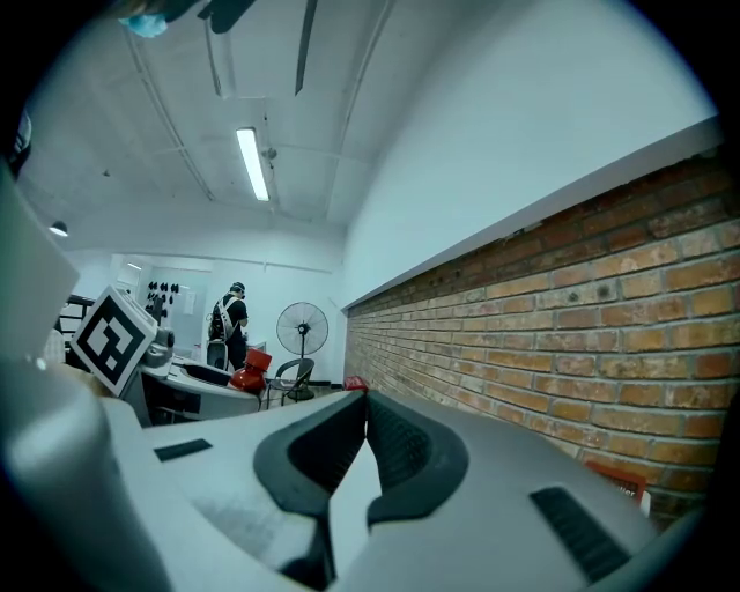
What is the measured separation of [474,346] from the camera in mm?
602

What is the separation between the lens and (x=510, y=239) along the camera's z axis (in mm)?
489

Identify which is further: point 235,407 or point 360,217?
point 360,217

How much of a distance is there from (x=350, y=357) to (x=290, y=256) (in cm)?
213.0

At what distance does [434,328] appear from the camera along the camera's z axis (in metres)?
0.853

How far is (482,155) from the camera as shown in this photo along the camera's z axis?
437mm

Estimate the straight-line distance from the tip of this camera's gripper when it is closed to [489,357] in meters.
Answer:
0.620

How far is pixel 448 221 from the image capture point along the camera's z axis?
61.9 centimetres

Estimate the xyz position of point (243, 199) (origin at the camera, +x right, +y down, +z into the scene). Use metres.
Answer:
(-2.597, -2.083, 2.836)

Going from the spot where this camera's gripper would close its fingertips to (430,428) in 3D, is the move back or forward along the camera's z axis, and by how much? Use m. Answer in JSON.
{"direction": "back", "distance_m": 0.043}

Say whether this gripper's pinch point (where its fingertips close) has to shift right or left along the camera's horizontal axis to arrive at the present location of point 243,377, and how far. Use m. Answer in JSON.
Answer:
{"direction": "left", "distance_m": 0.138}

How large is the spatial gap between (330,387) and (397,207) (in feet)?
9.505

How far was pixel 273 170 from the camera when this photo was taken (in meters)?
2.078

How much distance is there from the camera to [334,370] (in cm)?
294.0

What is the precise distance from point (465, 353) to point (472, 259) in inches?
15.17

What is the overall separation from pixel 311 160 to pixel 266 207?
65.35 inches

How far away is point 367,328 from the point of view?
75.28 inches

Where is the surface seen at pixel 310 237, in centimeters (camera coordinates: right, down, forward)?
(-115.5, -122.8, 319.3)

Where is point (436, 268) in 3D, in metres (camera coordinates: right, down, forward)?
(0.353, -0.169, 0.887)

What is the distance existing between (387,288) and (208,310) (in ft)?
10.921

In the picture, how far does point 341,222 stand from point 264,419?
12.048 feet

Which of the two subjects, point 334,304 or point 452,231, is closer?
point 452,231

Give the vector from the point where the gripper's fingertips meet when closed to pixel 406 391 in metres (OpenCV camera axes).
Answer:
(0.233, 0.509, 0.896)

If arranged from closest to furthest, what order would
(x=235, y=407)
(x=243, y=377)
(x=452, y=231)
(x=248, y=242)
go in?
(x=235, y=407) → (x=243, y=377) → (x=452, y=231) → (x=248, y=242)

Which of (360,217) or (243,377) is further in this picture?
(360,217)

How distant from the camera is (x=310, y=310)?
264.8cm

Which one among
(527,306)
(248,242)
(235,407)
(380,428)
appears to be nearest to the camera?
(380,428)
